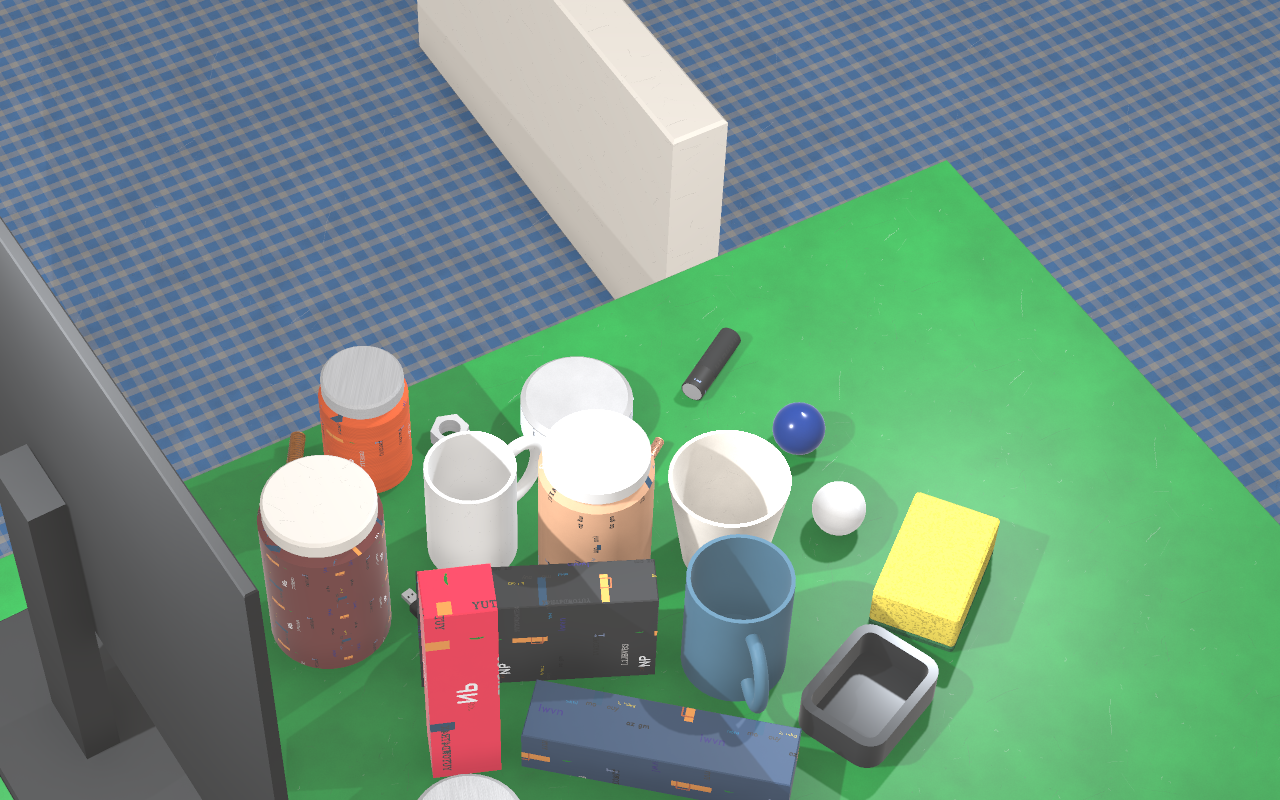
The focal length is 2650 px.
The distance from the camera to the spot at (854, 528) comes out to 1.94 m.
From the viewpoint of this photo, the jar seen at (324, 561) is 1.77 m away.
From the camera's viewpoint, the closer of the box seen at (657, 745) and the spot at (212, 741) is the spot at (212, 741).
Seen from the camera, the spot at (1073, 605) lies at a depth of 1.92 m.
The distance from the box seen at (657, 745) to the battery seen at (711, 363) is 0.36 m.
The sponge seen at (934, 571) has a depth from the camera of 1.89 m.
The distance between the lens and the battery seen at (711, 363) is 2.04 m.
